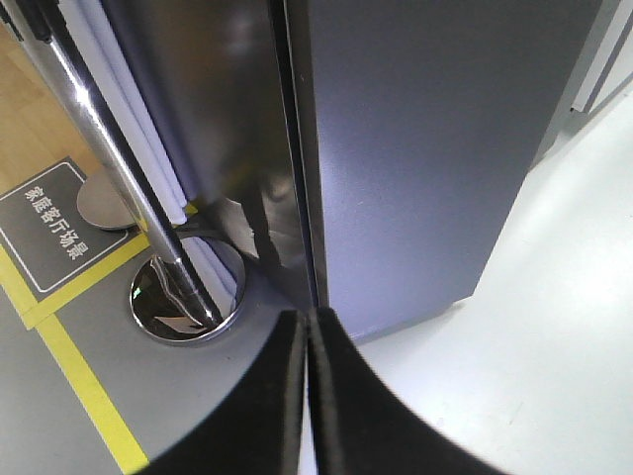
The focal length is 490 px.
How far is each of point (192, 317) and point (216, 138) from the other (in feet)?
1.698

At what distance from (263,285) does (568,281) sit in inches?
28.56

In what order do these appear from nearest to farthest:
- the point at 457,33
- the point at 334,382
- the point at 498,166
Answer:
the point at 334,382 → the point at 457,33 → the point at 498,166

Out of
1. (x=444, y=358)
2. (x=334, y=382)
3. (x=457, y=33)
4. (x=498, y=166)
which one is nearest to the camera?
(x=334, y=382)

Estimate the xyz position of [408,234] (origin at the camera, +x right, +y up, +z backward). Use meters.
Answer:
(0.185, -0.025, -0.848)

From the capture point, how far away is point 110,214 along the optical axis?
135.6cm

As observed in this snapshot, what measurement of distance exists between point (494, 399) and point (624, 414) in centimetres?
25.4

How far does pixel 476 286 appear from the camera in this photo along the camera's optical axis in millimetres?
1093

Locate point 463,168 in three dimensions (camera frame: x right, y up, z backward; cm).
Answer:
(24.2, 7.6, -73.7)

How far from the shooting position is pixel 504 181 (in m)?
0.797

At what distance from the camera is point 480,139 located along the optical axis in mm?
691

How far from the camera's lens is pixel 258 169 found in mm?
779

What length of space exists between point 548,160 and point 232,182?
2.922ft

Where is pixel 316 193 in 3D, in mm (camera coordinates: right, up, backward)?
(20, 36, -671)

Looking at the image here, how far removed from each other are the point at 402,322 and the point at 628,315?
0.496 metres

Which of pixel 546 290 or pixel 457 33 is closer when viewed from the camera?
pixel 457 33

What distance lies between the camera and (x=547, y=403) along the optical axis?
102.0cm

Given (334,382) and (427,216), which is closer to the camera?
(334,382)

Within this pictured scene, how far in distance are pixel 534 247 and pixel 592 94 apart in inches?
19.21

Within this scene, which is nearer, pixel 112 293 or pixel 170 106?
pixel 170 106

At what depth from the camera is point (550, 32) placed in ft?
1.866

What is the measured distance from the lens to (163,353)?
1180 millimetres

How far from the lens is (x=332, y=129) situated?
58.0cm
